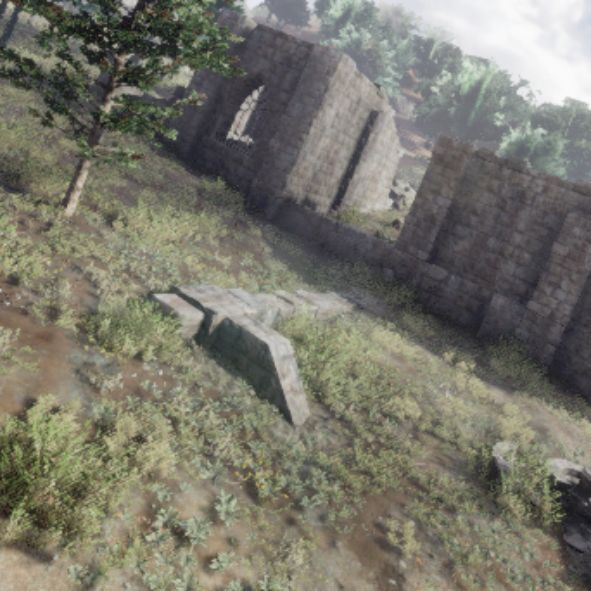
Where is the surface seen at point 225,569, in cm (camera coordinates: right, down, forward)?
(-69, 299, 699)

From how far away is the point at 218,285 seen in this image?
43.4 feet

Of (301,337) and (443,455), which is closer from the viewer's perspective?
(443,455)

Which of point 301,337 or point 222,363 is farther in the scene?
point 301,337

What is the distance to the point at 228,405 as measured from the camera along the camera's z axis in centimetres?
947

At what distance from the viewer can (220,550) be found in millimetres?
7188

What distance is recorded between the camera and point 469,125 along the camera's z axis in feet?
180

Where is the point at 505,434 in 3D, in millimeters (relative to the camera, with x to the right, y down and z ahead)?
(4726, 3049, 12307)

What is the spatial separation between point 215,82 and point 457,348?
47.0 feet

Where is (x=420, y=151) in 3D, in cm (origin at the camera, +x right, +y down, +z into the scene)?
(1643, -1888, 6866)

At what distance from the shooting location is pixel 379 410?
11653 millimetres

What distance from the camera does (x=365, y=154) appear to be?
81.9ft

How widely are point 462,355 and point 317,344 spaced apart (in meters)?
5.64

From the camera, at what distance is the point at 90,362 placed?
881 centimetres

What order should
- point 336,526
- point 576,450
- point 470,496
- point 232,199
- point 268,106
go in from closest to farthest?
point 336,526 < point 470,496 < point 576,450 < point 232,199 < point 268,106

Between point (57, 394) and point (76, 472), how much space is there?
1.71 m

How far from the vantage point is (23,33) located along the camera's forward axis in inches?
1320

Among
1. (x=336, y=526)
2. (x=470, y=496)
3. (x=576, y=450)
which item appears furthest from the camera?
(x=576, y=450)

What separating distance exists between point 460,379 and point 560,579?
575 cm

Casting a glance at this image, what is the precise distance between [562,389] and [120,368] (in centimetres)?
1273

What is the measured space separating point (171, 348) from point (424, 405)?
19.1 feet

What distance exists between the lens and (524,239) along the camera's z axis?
675 inches

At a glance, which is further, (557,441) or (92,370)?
(557,441)
